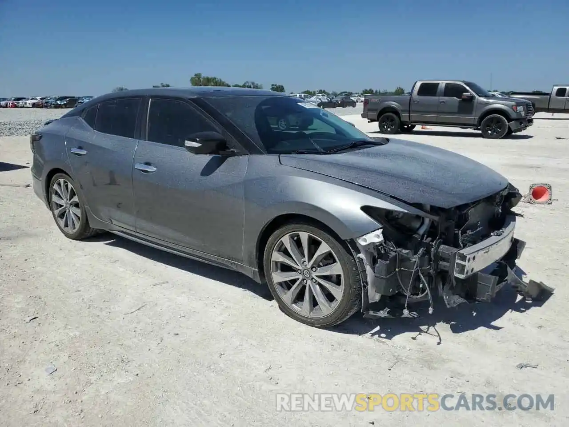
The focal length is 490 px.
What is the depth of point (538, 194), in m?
6.930
